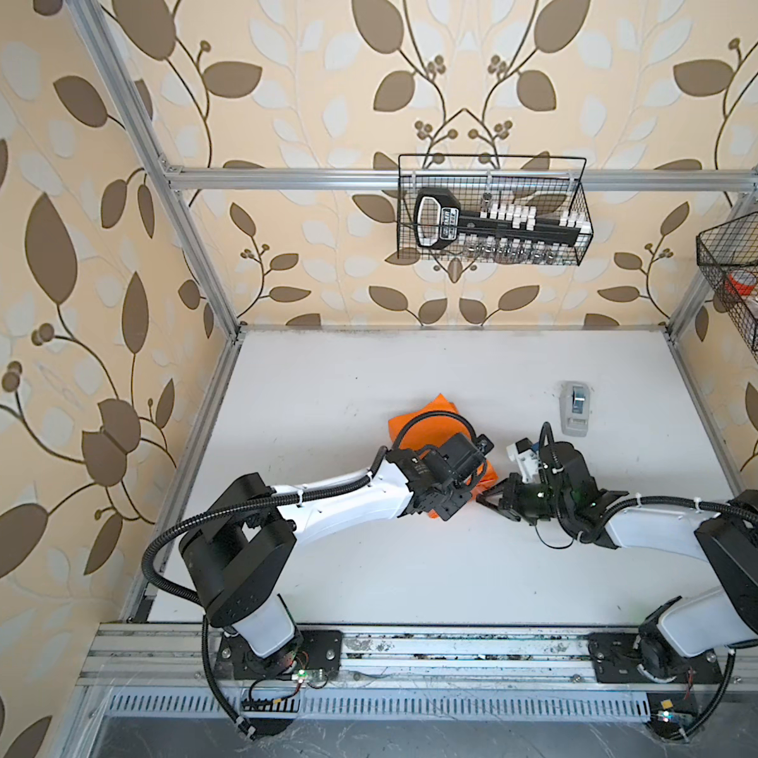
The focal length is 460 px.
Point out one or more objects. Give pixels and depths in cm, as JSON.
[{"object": "aluminium base rail", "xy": [140, 672], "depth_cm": 74.2}, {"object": "white tape dispenser", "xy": [575, 396], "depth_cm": 102.3}, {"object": "black tool set in basket", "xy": [438, 222], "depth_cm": 86.1}, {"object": "red capped item in basket", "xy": [741, 279], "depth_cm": 88.6}]
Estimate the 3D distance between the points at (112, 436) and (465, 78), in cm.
88.0
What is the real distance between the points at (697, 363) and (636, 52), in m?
0.751
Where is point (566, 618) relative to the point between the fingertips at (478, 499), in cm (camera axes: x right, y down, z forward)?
14.1, 18.1, -8.1
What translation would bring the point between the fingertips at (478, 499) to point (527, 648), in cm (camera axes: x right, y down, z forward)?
6.7, 21.3, -11.5
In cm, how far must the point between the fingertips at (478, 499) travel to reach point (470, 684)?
29.2
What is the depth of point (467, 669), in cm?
74.4
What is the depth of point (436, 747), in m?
0.685
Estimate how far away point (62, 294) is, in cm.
70.3
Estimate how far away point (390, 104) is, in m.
0.838
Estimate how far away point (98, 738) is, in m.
0.698
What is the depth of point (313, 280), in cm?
114.5
